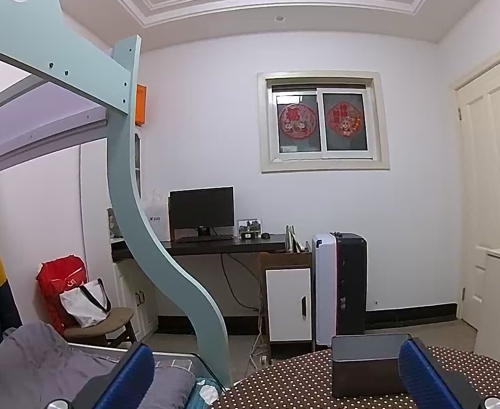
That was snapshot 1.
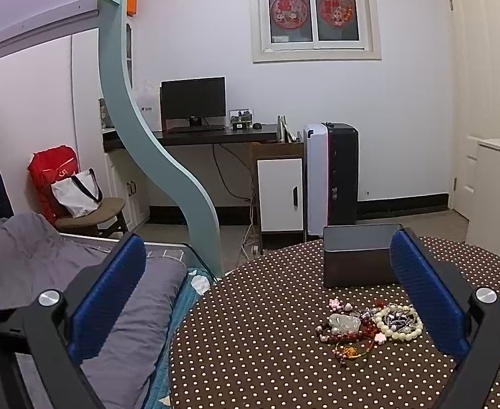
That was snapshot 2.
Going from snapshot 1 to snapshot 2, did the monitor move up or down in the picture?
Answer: Up.
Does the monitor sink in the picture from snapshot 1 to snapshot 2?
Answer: No.
